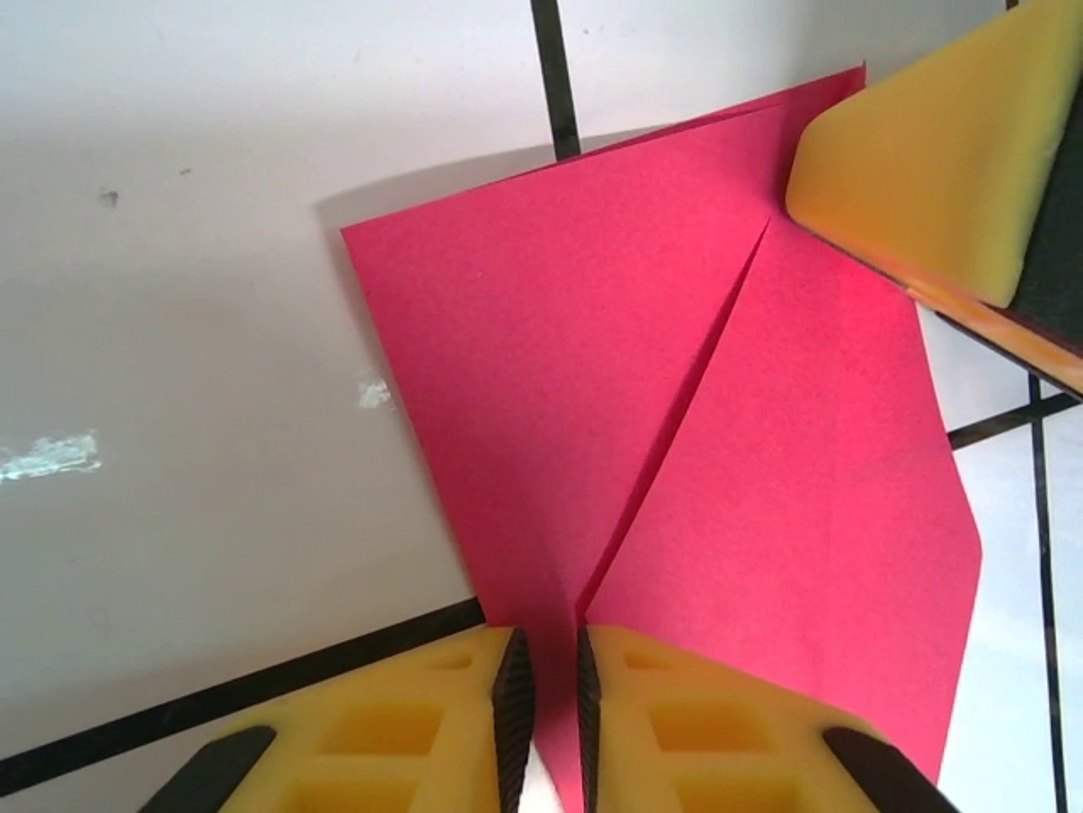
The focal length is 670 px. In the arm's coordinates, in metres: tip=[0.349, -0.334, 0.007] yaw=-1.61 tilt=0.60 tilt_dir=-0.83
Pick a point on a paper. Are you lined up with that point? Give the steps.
Paper: pixel (559, 375)
Where the gripper would land, going straight down: (548, 654)
Gap right in the picture ≈ 0.000 m
Gap up in the picture ≈ 0.039 m
Picture right, in the arm's axes = (cos(yaw), sin(yaw)) = (cos(-1.61), sin(-1.61)) = (-0.039, -0.999)
Picture up, in the arm's axes = (-sin(yaw), cos(yaw)) = (0.999, -0.039)
Move = gap right * picture right + gap up * picture up = 0.000 * (-0.039, -0.999) + 0.039 * (0.999, -0.039) = (0.039, -0.002) m
New position = tip + move = (0.349, -0.334) + (0.039, -0.002) = (0.388, -0.336) m
Distance to move = sqrt(0.039^2 + (-0.002)^2) = 0.039 m
Lined up (within 0.02 m)? 0.039 >= 0.02, so no
